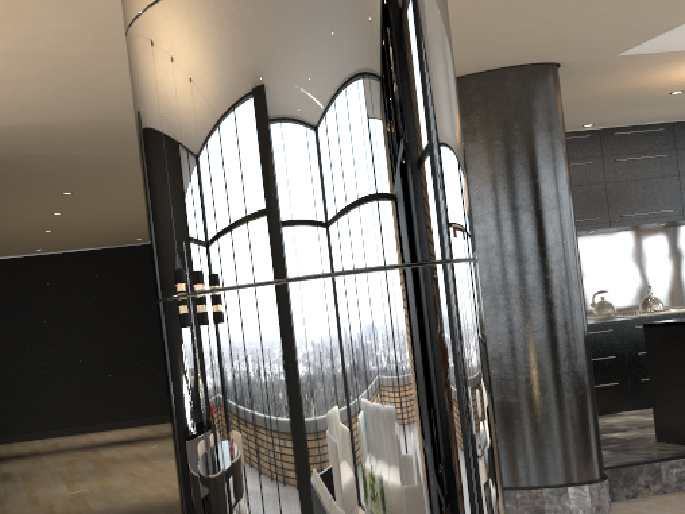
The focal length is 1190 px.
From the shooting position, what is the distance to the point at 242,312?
2.26m

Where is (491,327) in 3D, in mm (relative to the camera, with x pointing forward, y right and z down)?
(7351, 897, 430)

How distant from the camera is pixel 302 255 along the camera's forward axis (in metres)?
2.18

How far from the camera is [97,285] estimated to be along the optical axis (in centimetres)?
1759

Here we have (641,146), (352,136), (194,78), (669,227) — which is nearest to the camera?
(352,136)

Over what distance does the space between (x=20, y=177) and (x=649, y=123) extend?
5.56 meters

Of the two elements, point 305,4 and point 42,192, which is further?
point 42,192

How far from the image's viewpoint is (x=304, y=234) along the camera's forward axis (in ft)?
7.15

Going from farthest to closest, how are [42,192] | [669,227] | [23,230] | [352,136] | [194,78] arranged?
[23,230], [669,227], [42,192], [194,78], [352,136]

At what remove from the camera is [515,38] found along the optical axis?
6529 millimetres

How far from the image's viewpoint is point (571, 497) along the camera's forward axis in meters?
7.20

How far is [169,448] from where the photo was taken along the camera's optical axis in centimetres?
1393

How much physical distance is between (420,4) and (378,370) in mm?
673

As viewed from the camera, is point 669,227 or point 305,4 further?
point 669,227

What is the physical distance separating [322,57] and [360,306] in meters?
0.45

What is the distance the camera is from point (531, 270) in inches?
286

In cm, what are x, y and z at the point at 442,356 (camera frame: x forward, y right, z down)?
(218, 18, 18)

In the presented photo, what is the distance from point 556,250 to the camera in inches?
287

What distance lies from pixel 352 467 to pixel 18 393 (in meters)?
15.8

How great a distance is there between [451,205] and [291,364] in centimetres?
42

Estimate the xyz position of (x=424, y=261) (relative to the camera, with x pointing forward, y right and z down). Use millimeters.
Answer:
(2181, 145, 8)

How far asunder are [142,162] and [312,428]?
30.2 inches

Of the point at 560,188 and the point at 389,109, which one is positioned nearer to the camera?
the point at 389,109
